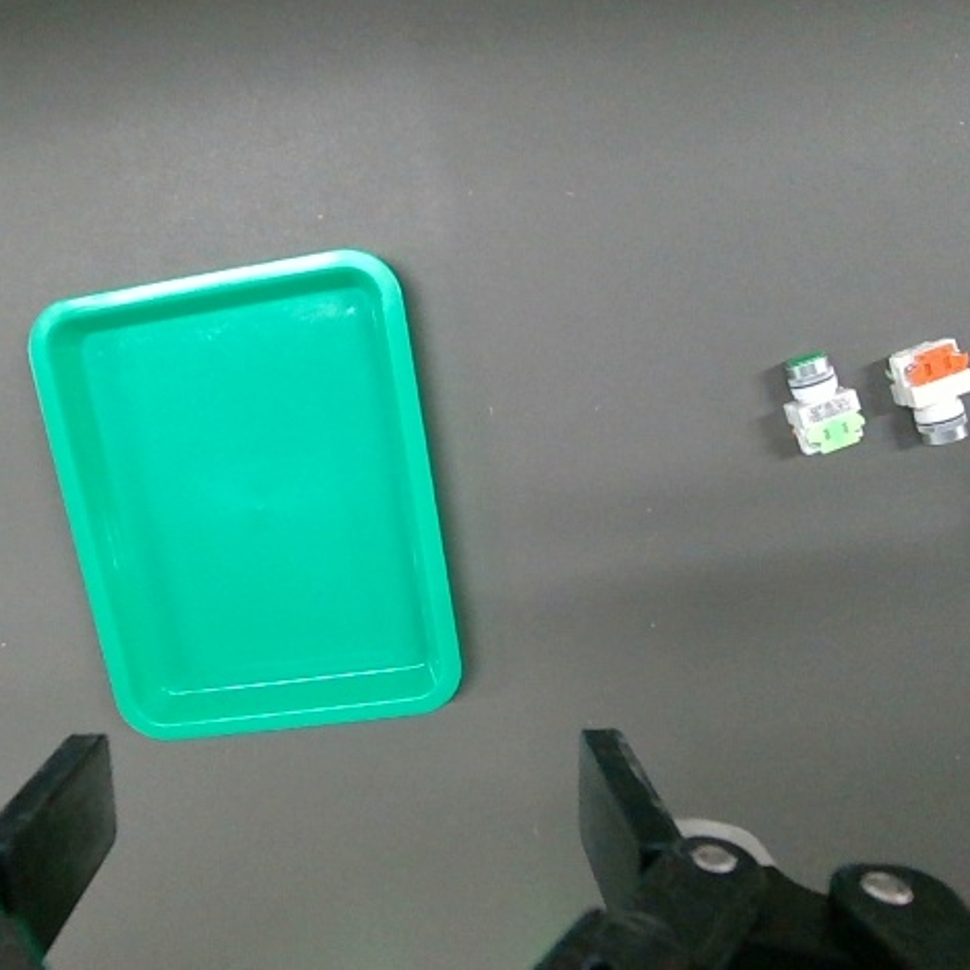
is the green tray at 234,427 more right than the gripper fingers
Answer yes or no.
No.
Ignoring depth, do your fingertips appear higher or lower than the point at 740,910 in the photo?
Higher.
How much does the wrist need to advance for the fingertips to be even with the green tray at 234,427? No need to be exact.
17 in.
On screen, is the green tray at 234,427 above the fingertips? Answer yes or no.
Yes.
